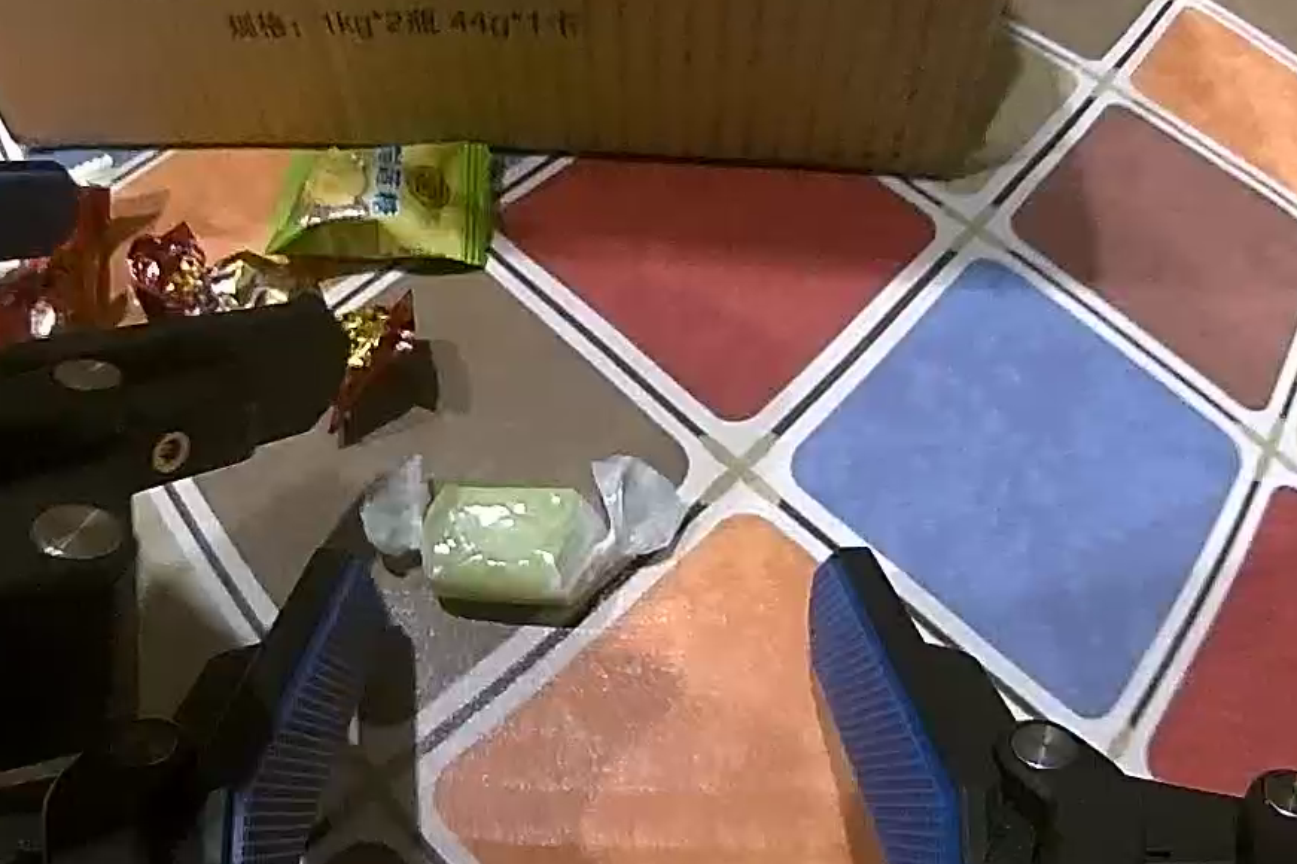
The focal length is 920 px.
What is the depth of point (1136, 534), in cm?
13.4
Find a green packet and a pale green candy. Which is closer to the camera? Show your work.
Green packet: at (374, 201), depth ≈ 17.2 cm
Pale green candy: at (490, 544), depth ≈ 13.1 cm
Depths: 13.1 < 17.2
Closer: pale green candy
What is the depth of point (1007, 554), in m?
0.14
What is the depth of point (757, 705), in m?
0.12
